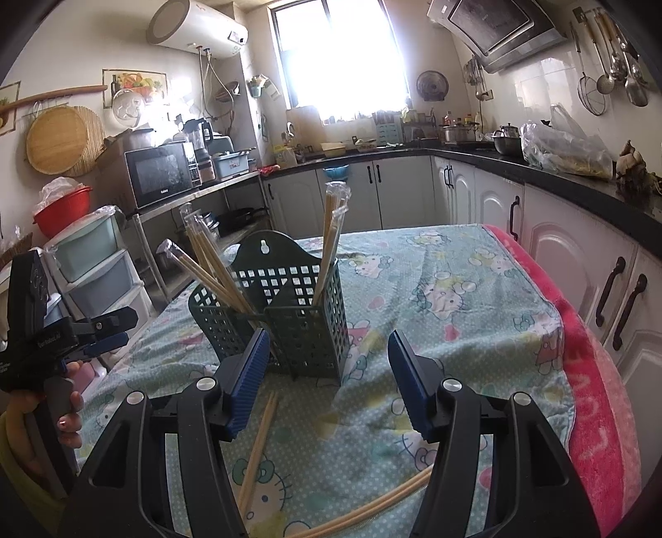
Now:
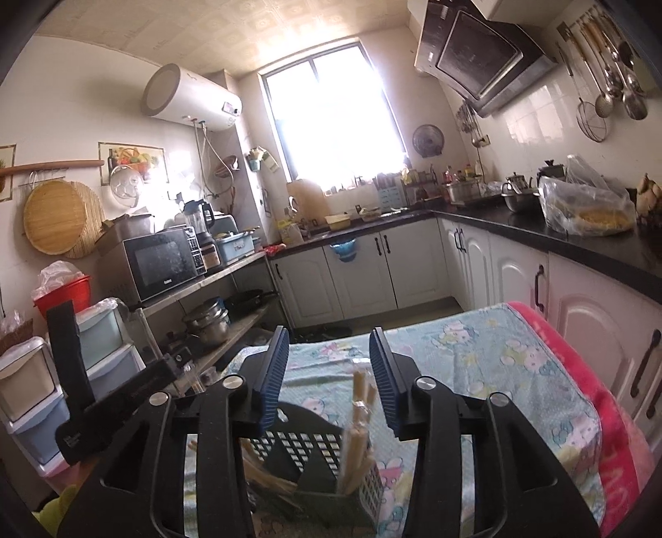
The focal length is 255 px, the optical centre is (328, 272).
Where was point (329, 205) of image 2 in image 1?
[326, 134]
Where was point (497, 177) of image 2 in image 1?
[495, 129]
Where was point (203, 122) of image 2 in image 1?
[208, 50]
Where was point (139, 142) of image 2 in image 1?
[142, 68]
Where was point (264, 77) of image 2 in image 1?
[273, 10]
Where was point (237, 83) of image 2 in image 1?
[245, 15]
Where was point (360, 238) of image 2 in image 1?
[352, 165]
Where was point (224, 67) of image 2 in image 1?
[233, 0]
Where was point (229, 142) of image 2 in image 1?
[232, 69]
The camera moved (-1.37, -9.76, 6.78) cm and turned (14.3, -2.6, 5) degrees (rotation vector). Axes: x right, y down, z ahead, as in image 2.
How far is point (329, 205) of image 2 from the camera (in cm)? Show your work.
Same point in image 1: (326, 134)
Lens distortion: too large to triangulate
Depth ≈ 225.7 cm
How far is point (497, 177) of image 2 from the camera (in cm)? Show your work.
Same point in image 1: (495, 129)
Lens distortion: too large to triangulate
Depth ≈ 145.0 cm
